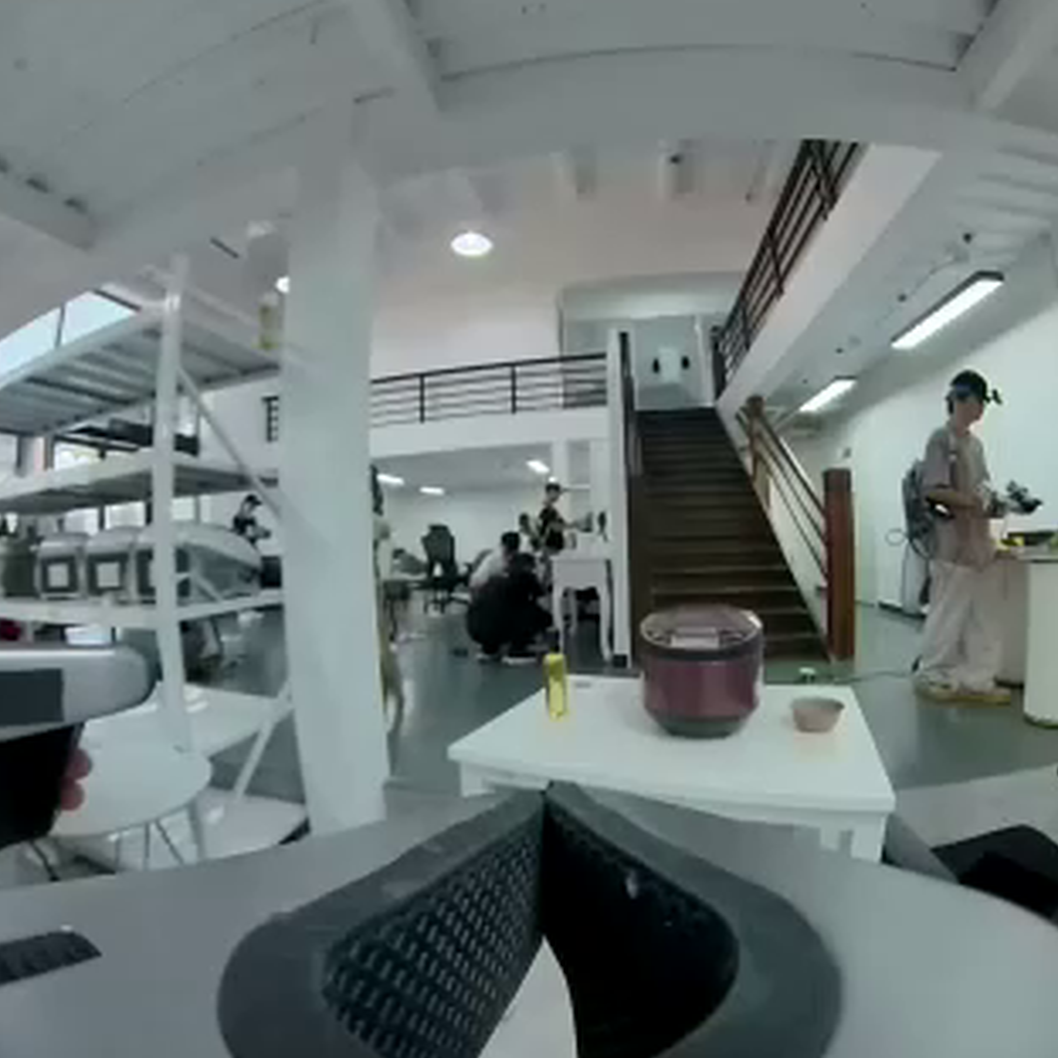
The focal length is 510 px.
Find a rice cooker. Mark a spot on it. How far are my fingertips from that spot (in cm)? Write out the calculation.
Where the fingertips would meet: pixel (516, 781), depth ≈ 10.7 cm
Rice cooker: pixel (700, 669), depth ≈ 90.1 cm
Ahead = object depth - fingertip depth = 90.1 - 10.7 = 79.4 cm
Right of the fingertips ≈ 28.4 cm
Down from the fingertips ≈ 18.2 cm
Straight-line distance = √(ahead² + right² + down²) = √(79.4² + 28.4² + 18.2²) = 86.3 cm
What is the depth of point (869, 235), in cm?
218.4
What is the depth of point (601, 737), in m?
1.008
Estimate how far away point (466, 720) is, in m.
2.628
